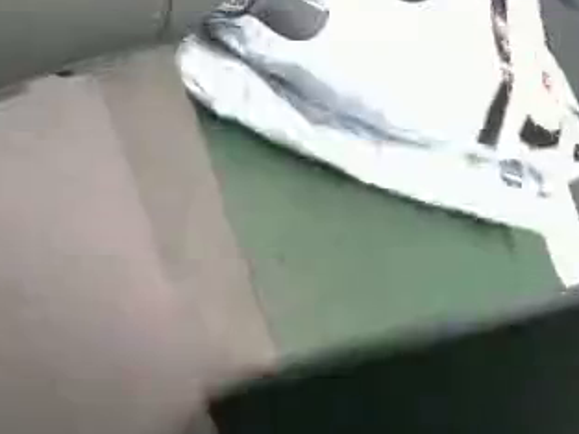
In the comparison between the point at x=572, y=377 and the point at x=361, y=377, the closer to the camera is the point at x=572, y=377.
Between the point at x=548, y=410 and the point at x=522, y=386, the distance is 1 cm.
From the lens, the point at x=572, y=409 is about 20 cm away.
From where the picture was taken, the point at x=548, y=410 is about 21 cm away.
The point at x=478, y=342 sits 22 cm from the camera.
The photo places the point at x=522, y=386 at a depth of 21 cm.
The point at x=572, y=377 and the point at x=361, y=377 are 7 cm apart.
